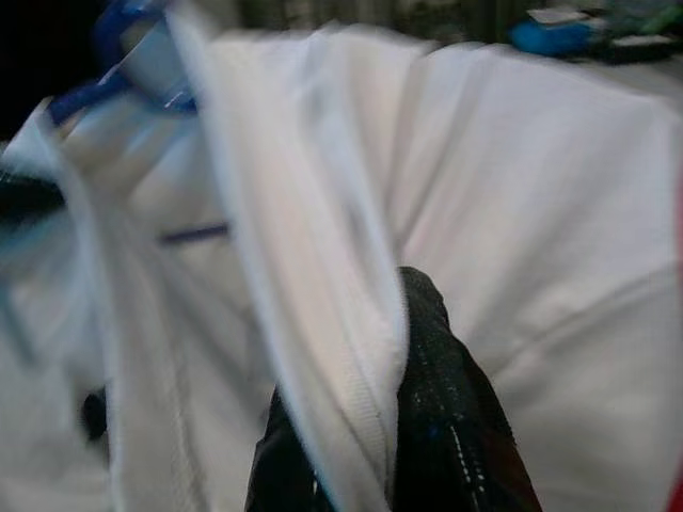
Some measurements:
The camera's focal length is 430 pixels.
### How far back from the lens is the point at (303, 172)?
3.4 inches.

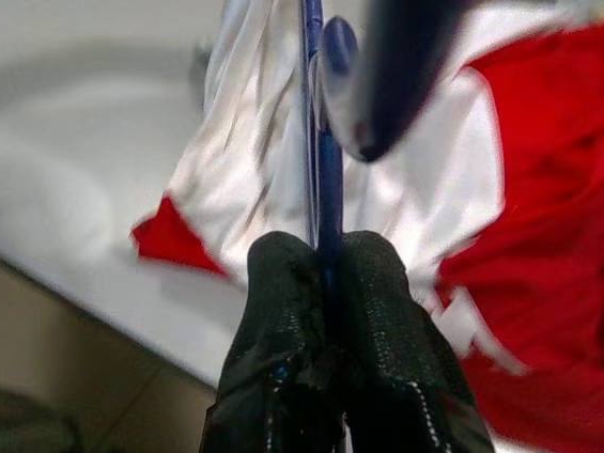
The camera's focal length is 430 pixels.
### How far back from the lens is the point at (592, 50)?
12.6 inches.

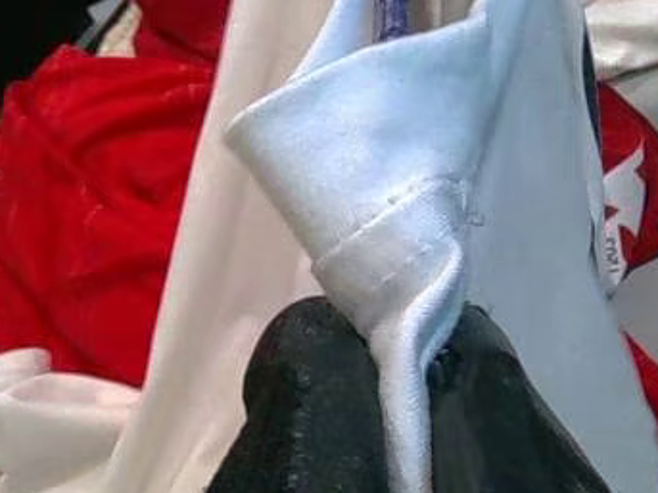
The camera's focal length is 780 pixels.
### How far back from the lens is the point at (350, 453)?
2.5 inches.

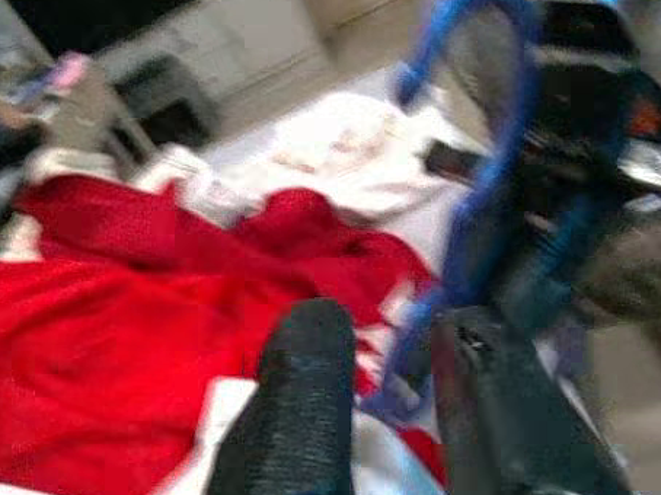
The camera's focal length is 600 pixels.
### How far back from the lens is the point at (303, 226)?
18.9 inches.

